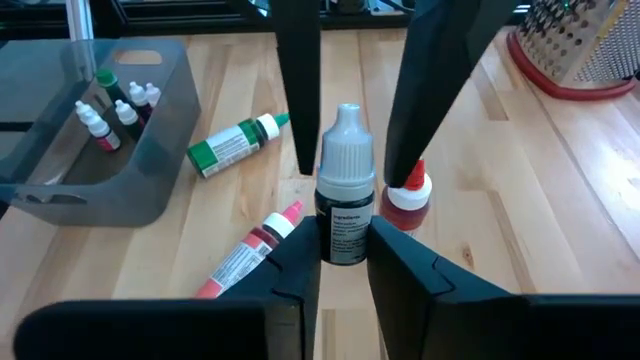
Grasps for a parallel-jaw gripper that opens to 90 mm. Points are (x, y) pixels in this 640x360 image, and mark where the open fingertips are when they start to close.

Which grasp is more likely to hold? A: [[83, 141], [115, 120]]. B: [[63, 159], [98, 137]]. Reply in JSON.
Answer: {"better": "A", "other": "finger_hits_object"}

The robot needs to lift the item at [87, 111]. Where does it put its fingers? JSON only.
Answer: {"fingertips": [[83, 141], [116, 121]]}

